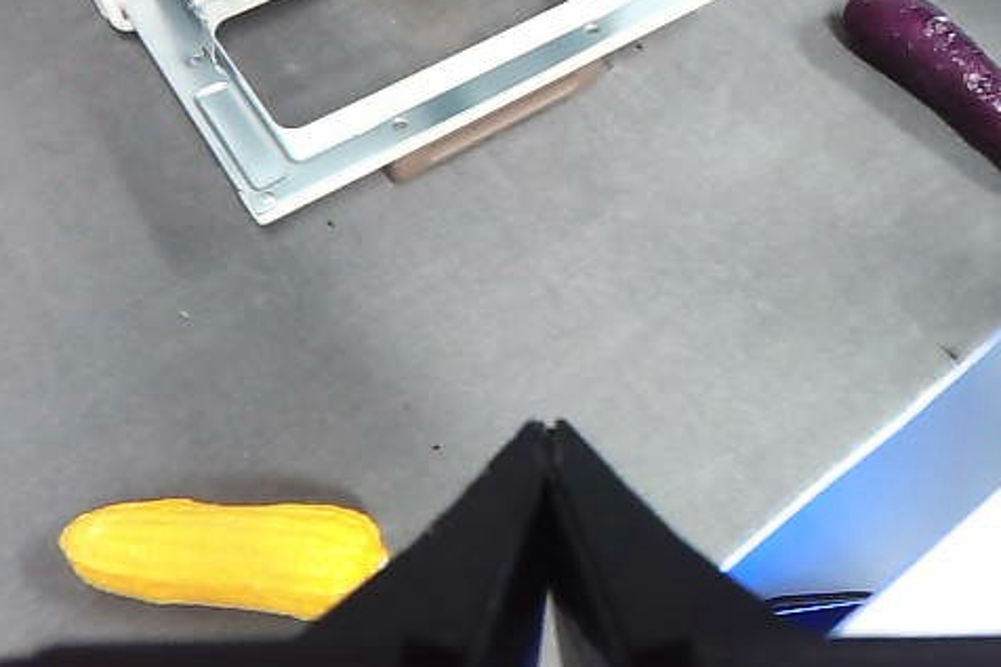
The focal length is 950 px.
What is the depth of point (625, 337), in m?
0.490
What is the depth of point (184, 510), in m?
0.406
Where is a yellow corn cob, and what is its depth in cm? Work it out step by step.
Position in the image: (274, 558)
Edge pixels: (219, 604), (225, 506)
Size in the image = √((225 - 219)² + (604 - 506)²) = 98 px
True size ≈ 3.9 cm
Depth = focal length × true size / size in the image = 950 × 3.9 / 98 = 37.8 cm
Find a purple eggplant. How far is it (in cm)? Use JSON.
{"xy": [905, 36], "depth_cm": 55.9}
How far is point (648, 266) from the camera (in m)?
0.510
